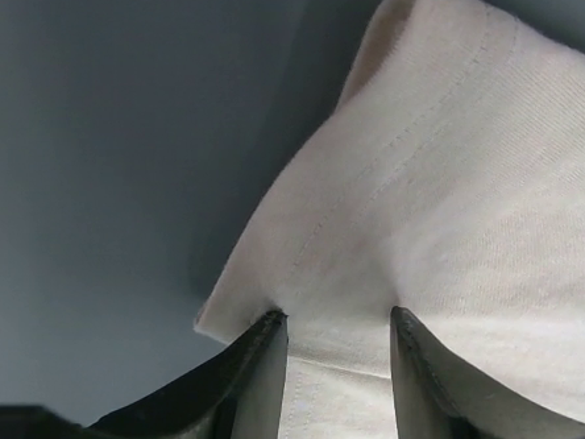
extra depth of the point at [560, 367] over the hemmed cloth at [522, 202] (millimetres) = 31
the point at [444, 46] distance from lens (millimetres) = 110
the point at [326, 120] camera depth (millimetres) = 120
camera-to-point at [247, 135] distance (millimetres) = 120
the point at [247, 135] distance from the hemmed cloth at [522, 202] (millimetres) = 73
